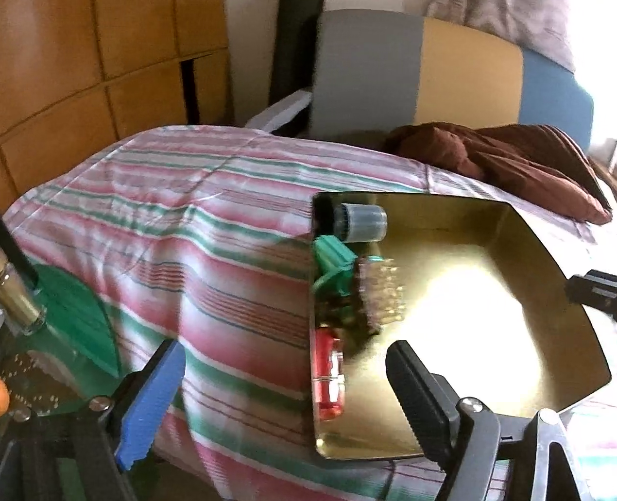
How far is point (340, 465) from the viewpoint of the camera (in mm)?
171

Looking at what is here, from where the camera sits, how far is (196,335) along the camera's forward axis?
24.4 centimetres

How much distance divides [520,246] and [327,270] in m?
0.263

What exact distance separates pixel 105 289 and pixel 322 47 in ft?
3.409

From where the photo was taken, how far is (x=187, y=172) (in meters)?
0.482

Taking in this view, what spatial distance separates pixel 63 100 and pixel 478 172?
1005 mm

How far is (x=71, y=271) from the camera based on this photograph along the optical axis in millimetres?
295

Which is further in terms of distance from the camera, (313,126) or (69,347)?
(313,126)

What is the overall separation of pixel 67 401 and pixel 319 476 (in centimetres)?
23.1

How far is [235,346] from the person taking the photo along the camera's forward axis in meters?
0.243

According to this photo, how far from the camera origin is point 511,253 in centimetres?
33.3

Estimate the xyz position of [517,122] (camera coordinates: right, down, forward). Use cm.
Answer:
(75.0, -45.4, 79.4)

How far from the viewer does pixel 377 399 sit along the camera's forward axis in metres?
0.211

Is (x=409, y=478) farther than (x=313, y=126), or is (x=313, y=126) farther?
(x=313, y=126)

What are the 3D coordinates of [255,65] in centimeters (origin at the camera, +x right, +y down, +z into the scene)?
(-23.7, -89.6, 122.3)

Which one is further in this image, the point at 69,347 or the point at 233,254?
the point at 233,254

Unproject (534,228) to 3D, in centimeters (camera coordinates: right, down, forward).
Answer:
(38.3, -4.0, 39.8)

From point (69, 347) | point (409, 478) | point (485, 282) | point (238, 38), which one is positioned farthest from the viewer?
point (238, 38)

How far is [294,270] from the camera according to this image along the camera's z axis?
12.51 inches

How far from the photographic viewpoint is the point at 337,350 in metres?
0.212

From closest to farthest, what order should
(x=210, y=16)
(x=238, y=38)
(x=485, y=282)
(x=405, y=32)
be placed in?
1. (x=485, y=282)
2. (x=405, y=32)
3. (x=210, y=16)
4. (x=238, y=38)

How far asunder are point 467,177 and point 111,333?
1.970 feet

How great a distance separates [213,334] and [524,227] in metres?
0.382
